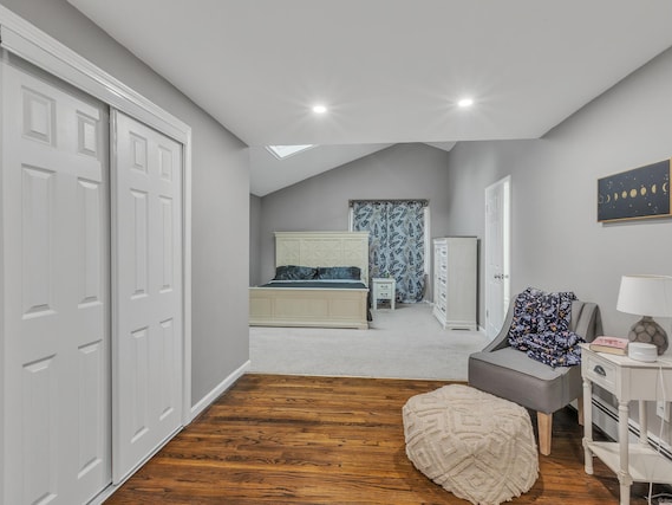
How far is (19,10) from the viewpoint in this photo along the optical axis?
1334mm

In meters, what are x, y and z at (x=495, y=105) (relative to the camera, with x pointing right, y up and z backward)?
(1.15, 1.06, -2.56)

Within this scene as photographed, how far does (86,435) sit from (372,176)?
672cm

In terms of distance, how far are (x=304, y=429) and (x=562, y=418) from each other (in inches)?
74.3

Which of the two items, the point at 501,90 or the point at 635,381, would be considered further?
the point at 501,90

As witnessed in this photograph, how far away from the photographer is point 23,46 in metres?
1.32

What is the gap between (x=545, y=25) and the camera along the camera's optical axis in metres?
1.63

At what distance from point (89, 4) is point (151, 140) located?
69 cm

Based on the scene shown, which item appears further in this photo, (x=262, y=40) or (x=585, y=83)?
(x=585, y=83)

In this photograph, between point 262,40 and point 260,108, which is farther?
point 260,108

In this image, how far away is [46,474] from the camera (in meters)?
1.46

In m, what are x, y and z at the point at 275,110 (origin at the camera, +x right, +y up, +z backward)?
(-0.44, 1.05, -2.66)

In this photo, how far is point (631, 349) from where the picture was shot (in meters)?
1.72

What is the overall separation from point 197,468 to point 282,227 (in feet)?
19.8

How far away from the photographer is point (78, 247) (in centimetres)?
160

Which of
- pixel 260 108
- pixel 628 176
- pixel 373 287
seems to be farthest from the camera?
pixel 373 287

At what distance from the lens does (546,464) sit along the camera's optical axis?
2.03m

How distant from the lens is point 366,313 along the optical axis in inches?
220

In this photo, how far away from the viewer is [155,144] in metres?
2.12

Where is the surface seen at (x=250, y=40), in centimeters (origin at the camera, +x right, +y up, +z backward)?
(-42, 105, -179)

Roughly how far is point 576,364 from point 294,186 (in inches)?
251

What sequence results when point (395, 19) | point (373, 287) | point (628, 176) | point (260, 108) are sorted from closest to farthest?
point (395, 19) → point (628, 176) → point (260, 108) → point (373, 287)

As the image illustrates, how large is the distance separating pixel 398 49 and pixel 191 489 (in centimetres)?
250
